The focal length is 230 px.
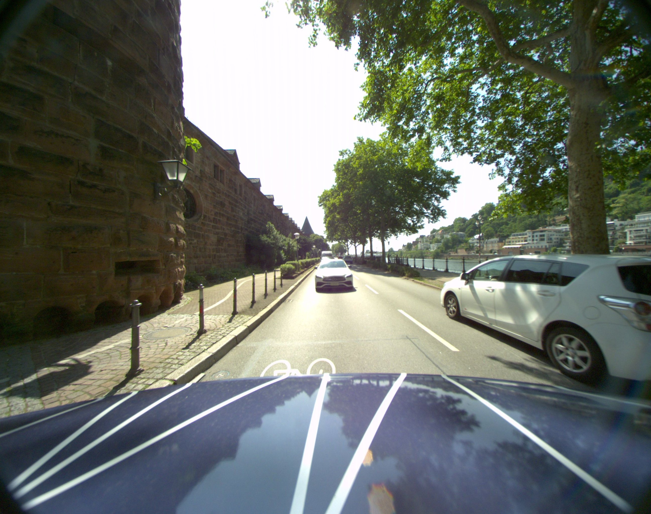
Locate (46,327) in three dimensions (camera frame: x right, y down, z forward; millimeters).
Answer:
(-5066, 1220, 4126)

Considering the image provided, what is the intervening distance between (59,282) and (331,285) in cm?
846

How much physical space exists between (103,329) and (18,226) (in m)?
2.30

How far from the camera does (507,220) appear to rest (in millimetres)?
11316

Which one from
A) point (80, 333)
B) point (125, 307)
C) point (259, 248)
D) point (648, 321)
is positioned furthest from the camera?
point (259, 248)

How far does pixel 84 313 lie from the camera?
4.20 metres

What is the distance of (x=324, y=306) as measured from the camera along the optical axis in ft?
27.2

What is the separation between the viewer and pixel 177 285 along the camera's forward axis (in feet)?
22.3

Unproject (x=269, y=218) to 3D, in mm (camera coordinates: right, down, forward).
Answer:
(-7651, -5510, 30518)

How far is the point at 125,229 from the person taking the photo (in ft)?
16.0

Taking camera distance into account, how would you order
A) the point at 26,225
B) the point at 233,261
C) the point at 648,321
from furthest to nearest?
1. the point at 233,261
2. the point at 26,225
3. the point at 648,321

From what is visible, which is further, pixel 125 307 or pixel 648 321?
pixel 125 307

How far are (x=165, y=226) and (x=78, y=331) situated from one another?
9.61 ft

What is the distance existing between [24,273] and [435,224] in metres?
35.1

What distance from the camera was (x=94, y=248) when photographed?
14.1 ft

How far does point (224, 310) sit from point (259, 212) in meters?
20.6

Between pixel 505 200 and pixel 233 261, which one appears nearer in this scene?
pixel 505 200

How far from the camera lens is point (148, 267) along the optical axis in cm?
556

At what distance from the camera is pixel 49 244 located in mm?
3784

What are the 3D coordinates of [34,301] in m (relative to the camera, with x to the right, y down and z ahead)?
(-4.74, 0.67, 3.70)

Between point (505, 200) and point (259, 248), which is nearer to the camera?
point (505, 200)

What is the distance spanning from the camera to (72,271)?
4.07 meters

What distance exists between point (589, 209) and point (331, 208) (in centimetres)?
3014
